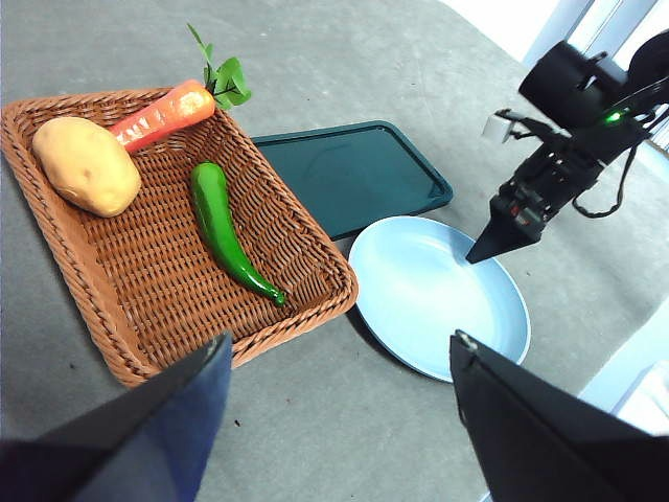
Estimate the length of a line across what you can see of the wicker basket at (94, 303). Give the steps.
Physical span ≈ 19.6 cm
Edge pixels: (58, 266), (269, 165)
Apparent span = √((269 - 58)² + (266 - 165)²) = 234 px
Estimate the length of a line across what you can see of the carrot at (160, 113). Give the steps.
Physical span ≈ 3.0 cm
Edge pixels: (155, 102), (171, 133)
Apparent span = √((171 - 155)² + (133 - 102)²) = 35 px
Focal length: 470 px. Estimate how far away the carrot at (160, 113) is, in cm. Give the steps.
Distance = focal length × physical span / apparent span = 470 × 3.0 / 35 = 40.3 cm
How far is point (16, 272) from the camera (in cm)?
36.4
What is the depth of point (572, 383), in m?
0.48
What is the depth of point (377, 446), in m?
0.37
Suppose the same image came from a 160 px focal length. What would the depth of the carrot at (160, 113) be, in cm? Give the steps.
Distance = focal length × physical span / apparent span = 160 × 3.0 / 35 = 13.7 cm
